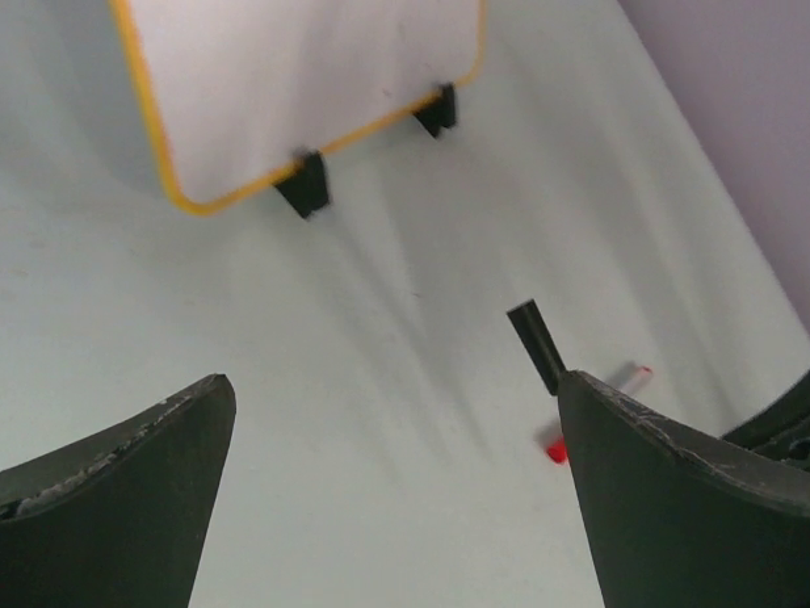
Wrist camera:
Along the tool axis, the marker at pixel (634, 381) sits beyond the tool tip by 15 centimetres.
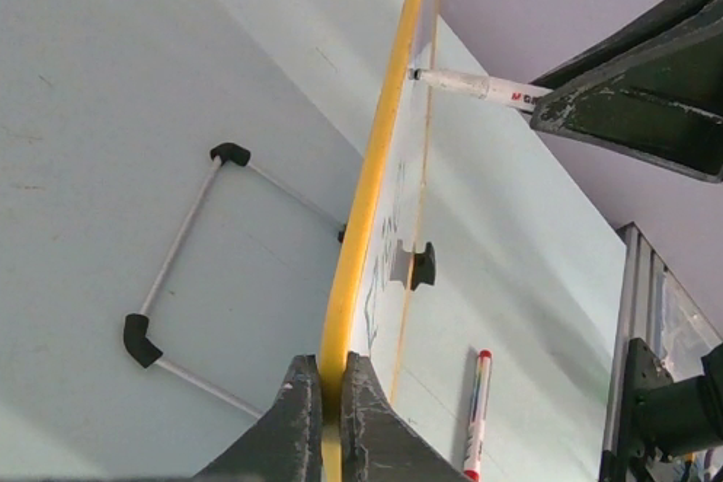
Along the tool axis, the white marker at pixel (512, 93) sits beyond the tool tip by 15 centimetres.
